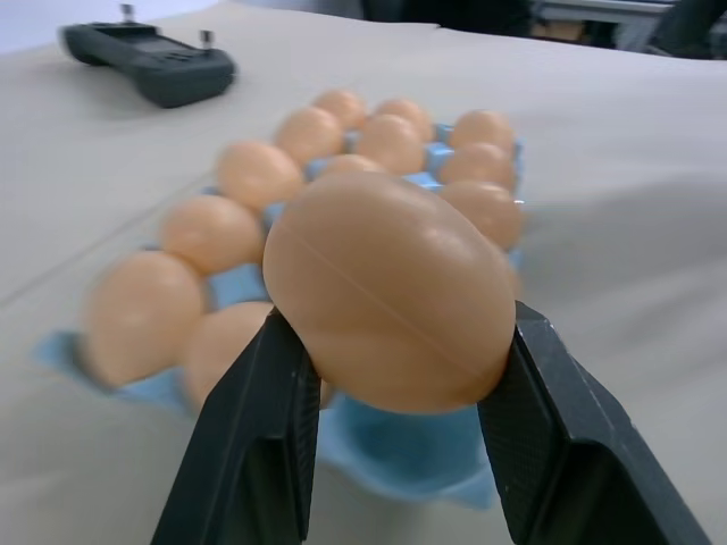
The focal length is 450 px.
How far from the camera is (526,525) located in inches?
2.64

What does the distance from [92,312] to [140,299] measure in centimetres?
1.4

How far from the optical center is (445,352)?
68mm

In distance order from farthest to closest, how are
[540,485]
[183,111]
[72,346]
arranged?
[183,111] → [72,346] → [540,485]

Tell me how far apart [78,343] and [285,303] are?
0.11 m

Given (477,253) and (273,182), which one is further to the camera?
(273,182)

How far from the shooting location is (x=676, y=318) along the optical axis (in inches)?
8.15

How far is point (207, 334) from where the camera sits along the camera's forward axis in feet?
0.43

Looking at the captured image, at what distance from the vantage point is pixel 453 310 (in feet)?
0.22

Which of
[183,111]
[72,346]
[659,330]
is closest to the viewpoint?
[72,346]

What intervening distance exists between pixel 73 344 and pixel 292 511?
11.5cm

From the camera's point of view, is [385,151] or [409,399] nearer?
[409,399]

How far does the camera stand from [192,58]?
414 millimetres

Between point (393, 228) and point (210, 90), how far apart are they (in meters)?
0.41

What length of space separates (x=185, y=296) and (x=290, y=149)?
119 millimetres

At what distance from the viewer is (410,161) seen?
242mm

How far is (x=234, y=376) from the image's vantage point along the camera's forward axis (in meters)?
0.07

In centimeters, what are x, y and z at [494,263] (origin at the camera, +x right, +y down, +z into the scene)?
(2.2, -0.2, 7.5)

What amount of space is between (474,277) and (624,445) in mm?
31

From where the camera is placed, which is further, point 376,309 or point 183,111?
point 183,111

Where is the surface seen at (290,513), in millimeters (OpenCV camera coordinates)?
(-11, 37, 69)

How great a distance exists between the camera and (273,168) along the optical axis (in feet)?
0.71

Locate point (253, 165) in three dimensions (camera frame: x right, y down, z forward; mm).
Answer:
(-52, -52, 214)
